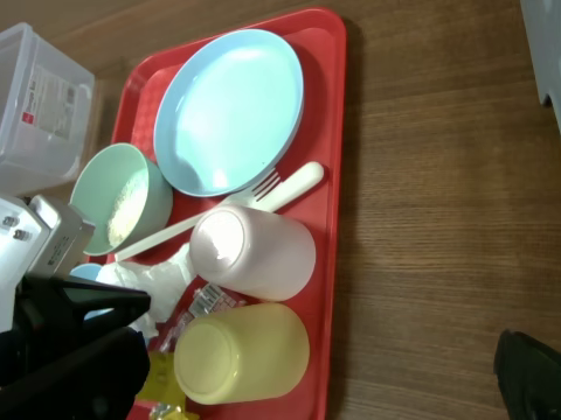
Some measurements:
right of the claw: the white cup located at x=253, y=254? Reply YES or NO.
NO
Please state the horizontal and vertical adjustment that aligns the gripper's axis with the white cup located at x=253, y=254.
Go 4.7 cm left and 6.3 cm down.
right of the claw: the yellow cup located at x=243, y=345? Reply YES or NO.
NO
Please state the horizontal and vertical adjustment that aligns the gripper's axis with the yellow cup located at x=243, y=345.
You'd move 5.0 cm left and 10.9 cm down.
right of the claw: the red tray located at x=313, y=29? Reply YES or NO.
NO
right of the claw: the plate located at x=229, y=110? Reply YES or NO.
NO
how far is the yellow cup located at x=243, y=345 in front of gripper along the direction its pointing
About 11.2 cm.
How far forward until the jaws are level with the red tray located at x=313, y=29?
Roughly 35.7 cm ahead of the tips.
